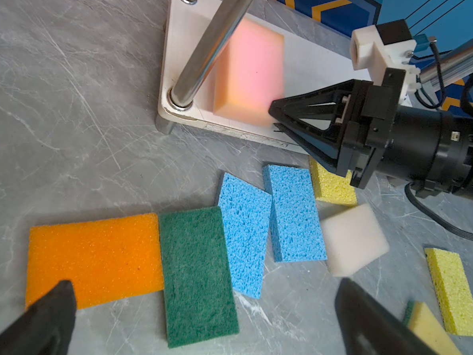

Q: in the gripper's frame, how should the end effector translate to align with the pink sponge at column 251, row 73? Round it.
About 0.05 m to the right and 0.02 m up.

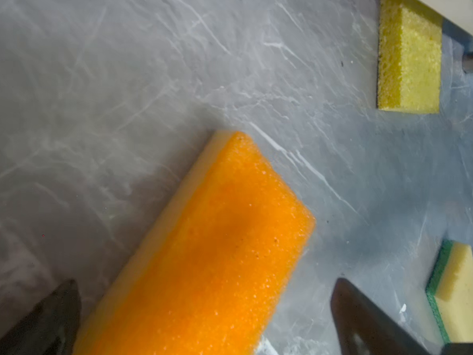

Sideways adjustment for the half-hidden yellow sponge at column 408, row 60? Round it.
It comes to 0.16 m to the right.

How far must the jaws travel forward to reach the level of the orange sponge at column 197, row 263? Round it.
About 0.01 m, forward only.

